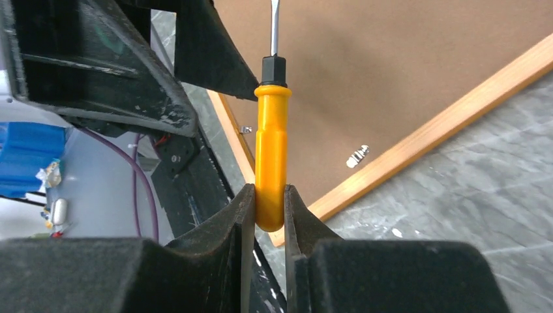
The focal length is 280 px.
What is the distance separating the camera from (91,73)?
13.7 cm

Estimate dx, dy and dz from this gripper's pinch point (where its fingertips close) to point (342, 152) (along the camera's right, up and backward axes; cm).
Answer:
(6.2, 2.1, -11.2)

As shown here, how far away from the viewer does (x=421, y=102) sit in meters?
0.227

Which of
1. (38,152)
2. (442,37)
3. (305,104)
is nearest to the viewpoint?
(442,37)

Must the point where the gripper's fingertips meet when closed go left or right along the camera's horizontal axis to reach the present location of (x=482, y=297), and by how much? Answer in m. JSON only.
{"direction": "right", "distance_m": 0.027}

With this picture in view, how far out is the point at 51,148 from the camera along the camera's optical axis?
0.708 m

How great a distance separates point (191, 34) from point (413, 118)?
0.617ft

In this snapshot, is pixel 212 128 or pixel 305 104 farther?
pixel 212 128

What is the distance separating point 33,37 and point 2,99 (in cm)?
27.0

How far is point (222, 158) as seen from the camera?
1.218 feet

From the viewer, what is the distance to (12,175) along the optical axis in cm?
72.6

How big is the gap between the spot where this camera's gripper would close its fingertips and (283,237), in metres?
0.142

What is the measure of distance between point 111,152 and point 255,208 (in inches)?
20.78

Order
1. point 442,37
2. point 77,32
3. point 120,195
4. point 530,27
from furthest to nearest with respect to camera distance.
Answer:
point 120,195 > point 442,37 > point 530,27 > point 77,32

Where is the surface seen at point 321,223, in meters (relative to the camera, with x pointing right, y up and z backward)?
(0.013, -0.022, -0.092)

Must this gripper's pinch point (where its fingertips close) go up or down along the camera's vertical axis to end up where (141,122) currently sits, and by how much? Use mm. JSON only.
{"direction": "up", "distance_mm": 35}

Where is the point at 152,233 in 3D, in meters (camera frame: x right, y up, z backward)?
(-0.199, -0.120, -0.434)

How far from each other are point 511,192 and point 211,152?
0.322 metres

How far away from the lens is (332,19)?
287 mm

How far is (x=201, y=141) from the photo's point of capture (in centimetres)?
39.9

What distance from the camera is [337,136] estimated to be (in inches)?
10.52

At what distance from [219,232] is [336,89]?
222mm

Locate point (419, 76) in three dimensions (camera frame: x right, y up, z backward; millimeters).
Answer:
(113, 64, -231)

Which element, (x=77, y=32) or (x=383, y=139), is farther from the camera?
(x=383, y=139)

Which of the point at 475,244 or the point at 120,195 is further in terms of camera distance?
the point at 120,195

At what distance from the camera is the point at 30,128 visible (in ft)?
2.202

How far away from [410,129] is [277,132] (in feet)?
0.462
